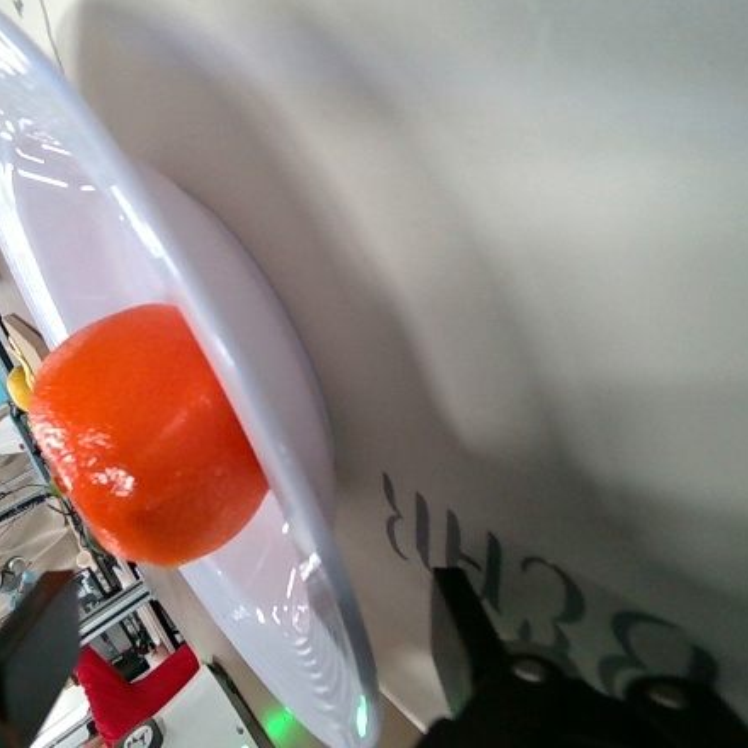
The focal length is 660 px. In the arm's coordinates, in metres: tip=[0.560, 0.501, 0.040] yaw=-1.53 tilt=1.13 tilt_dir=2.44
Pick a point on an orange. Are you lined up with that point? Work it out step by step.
Orange: at (135, 425)
Where the gripper would land, going straight down: (366, 506)
Error right in the image ≈ -0.043 m
Error up in the image ≈ 0.024 m
Image right, in the arm's axes = (cos(yaw), sin(yaw)) = (cos(-1.53), sin(-1.53)) = (0.041, -0.999)
Image up, in the arm's axes = (-sin(yaw), cos(yaw)) = (0.999, 0.041)
Move = error right · image right + error up · image up = -0.043 · (0.041, -0.999) + 0.024 · (0.999, 0.041) = (0.022, 0.044) m
Target = tip + move = (0.560, 0.501) + (0.022, 0.044) = (0.582, 0.545) m
Distance to move = √(0.022² + 0.044²) = 0.049 m
Lined up (within 0.02 m)? 0.049 ≥ 0.02, so no
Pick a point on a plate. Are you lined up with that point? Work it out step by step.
Plate: at (101, 238)
Where the gripper would land, going straight down: (366, 506)
Error right in the image ≈ -0.127 m
Error up in the image ≈ 0.016 m
Image right, in the arm's axes = (cos(yaw), sin(yaw)) = (cos(-1.53), sin(-1.53)) = (0.041, -0.999)
Image up, in the arm's axes = (-sin(yaw), cos(yaw)) = (0.999, 0.041)
Move = error right · image right + error up · image up = -0.127 · (0.041, -0.999) + 0.016 · (0.999, 0.041) = (0.011, 0.128) m
Target = tip + move = (0.560, 0.501) + (0.011, 0.128) = (0.571, 0.629) m
Distance to move = √(0.011² + 0.128²) = 0.128 m
Lined up (within 0.02 m)? 0.128 ≥ 0.02, so no
